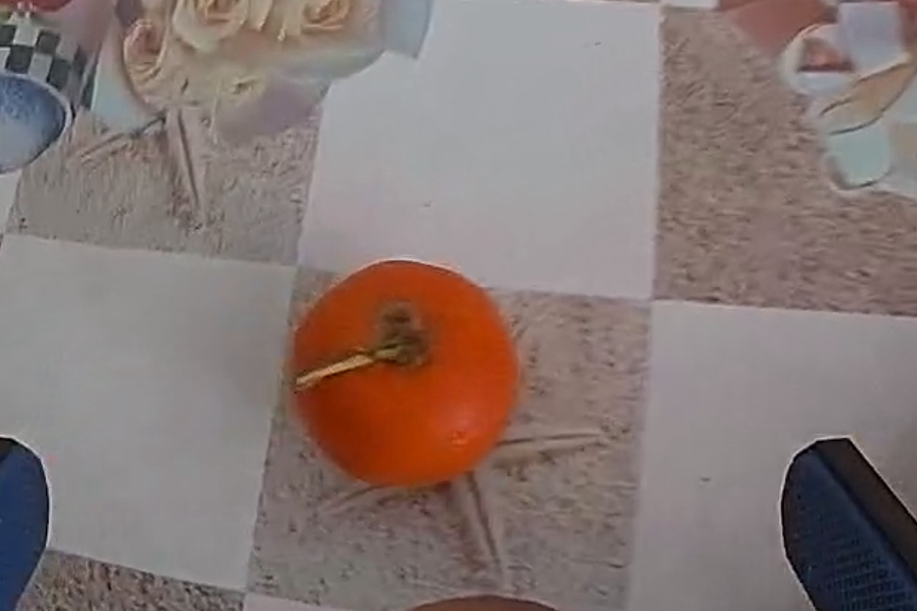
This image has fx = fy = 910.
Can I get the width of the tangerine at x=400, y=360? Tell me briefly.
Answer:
Around 3.6 centimetres, I'd say.
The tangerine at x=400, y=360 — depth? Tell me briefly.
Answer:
I'd say 13.4 centimetres.
